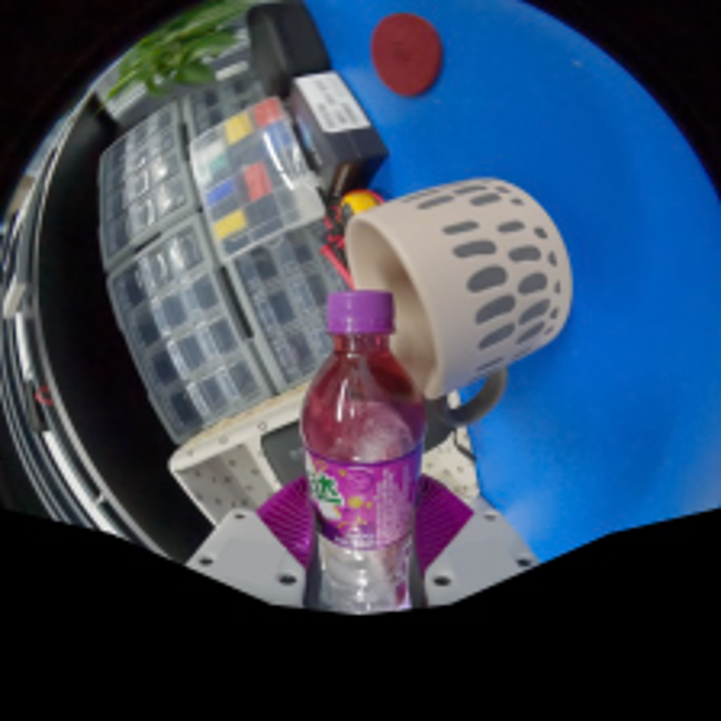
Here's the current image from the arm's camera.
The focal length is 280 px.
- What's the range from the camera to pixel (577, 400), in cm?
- 13.5 centimetres
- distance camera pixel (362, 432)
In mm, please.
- 96 millimetres
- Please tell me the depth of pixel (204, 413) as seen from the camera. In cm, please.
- 33.6 centimetres
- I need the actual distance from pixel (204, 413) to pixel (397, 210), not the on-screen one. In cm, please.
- 35.4 centimetres
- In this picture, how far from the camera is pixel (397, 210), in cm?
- 9.8 centimetres
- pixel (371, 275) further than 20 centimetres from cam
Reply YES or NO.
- NO
